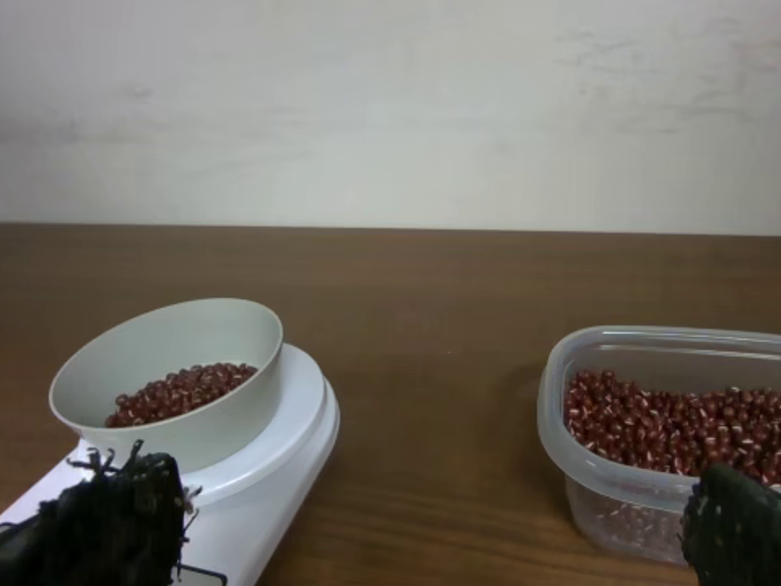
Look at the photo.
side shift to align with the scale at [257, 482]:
10.0 cm left.
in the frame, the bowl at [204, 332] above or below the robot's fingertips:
Above.
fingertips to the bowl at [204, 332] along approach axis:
22.9 cm.
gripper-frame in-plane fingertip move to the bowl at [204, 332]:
15.7 cm left, 9.6 cm down.
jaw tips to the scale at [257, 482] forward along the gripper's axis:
14.0 cm.
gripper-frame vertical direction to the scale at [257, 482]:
Down.
